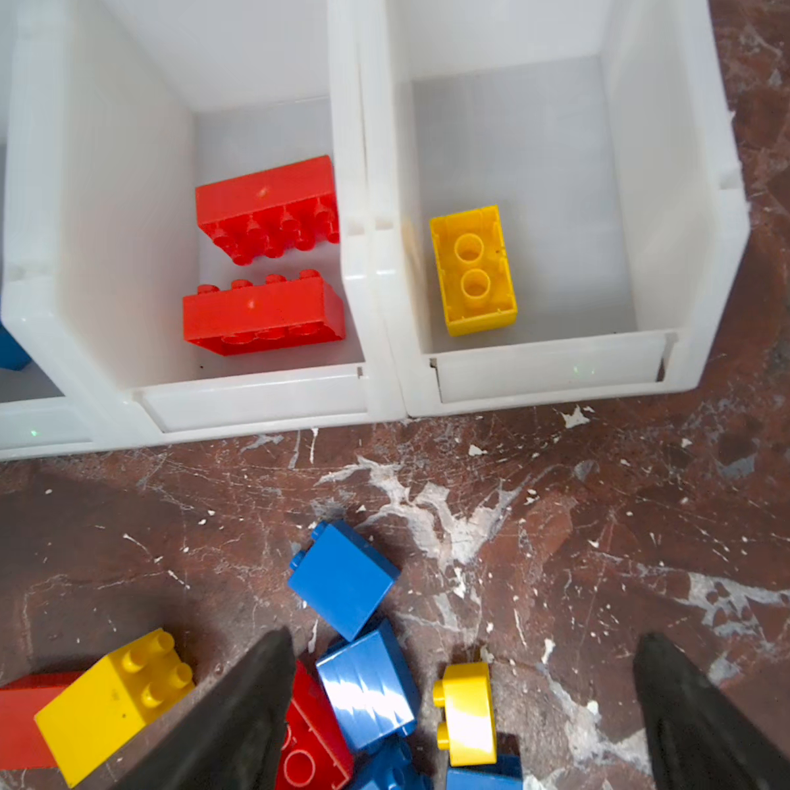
Which side of the yellow lego at (138, 681), right or left from the camera's view, is nearer to the blue brick at (366, 679) for a hand to reach in?
1) left
2) right

2

Imagine wiping the image blank with a sideways stroke beginning at the right border. Does the yellow lego at (138, 681) vanish ahead of the centre point?
1) yes
2) no

2

